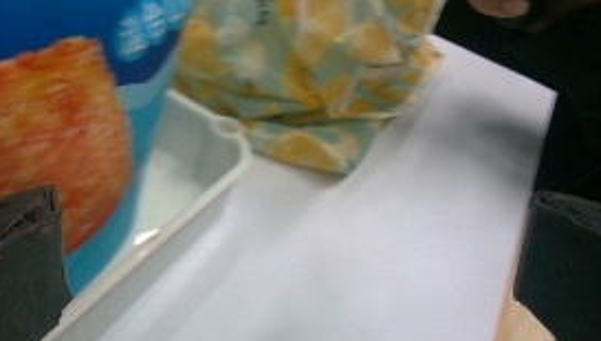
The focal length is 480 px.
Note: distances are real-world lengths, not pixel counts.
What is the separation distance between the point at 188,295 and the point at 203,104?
5.09 inches

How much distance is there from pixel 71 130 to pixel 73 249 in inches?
1.98

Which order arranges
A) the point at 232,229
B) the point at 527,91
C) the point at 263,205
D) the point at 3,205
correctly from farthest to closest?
the point at 527,91 → the point at 263,205 → the point at 232,229 → the point at 3,205

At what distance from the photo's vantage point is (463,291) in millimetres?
259

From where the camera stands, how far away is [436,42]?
1.740 ft

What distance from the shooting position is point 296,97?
28.0 cm

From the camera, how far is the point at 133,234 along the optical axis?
0.703ft

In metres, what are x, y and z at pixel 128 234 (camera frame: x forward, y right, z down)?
(0.209, -0.078, 0.029)

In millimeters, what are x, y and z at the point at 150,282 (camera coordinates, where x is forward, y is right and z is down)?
(193, -63, 47)

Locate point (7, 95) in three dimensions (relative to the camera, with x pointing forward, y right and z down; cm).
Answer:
(11.3, -7.4, -1.9)

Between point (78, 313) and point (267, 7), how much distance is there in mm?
168

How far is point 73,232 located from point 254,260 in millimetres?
92

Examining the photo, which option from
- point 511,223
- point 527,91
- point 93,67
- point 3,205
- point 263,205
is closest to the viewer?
point 3,205

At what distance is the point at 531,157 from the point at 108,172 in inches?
13.48

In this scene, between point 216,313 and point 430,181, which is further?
point 430,181

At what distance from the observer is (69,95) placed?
131 mm

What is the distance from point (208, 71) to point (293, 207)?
91 millimetres

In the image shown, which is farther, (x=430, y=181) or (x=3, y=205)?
(x=430, y=181)

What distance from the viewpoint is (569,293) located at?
8.4cm

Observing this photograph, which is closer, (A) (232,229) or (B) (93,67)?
(B) (93,67)

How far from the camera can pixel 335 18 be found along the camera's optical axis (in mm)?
253

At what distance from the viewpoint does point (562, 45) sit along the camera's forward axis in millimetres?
320

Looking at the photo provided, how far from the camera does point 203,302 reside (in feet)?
0.66
